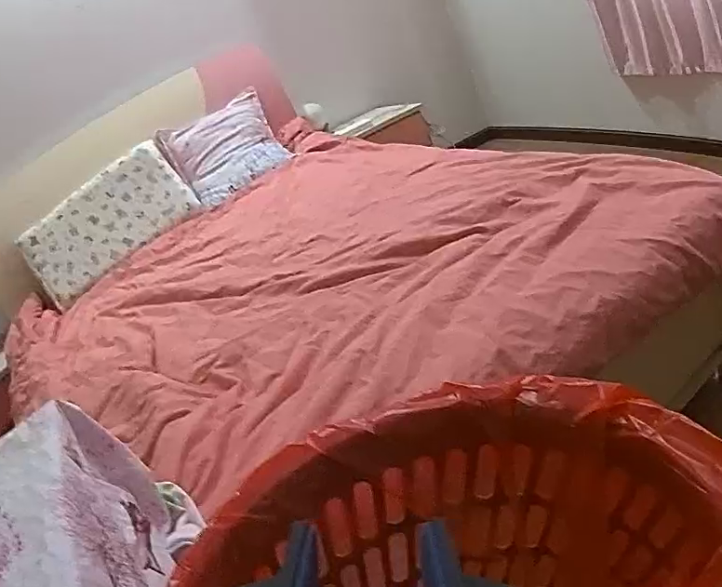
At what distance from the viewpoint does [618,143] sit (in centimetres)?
246.0

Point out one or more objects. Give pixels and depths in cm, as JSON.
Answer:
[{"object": "floral counter", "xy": [20, 534], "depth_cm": 32.9}, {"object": "bed", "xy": [373, 273], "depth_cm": 107.9}, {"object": "basket", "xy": [699, 497], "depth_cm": 18.3}]

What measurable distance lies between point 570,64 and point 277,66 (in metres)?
1.344

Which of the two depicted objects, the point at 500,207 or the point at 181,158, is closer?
the point at 500,207

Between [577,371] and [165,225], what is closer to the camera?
[577,371]

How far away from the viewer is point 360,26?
263.7 cm

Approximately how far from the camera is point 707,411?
40.62 inches

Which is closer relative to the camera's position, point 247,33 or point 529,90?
point 247,33

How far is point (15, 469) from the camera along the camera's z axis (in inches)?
16.49

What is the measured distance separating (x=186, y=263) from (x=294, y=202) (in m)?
0.374

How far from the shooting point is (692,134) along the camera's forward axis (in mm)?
2093

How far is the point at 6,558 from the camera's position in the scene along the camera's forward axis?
309mm

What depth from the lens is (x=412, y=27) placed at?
2775mm

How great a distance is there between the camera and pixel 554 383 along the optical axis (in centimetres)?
26.3

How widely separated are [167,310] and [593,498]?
1.308m

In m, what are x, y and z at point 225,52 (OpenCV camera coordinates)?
(-0.591, -1.087, 2.345)

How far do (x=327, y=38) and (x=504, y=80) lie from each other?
953 mm

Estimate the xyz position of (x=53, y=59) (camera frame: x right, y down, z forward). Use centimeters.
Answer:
(-124.6, -102.1, 198.5)
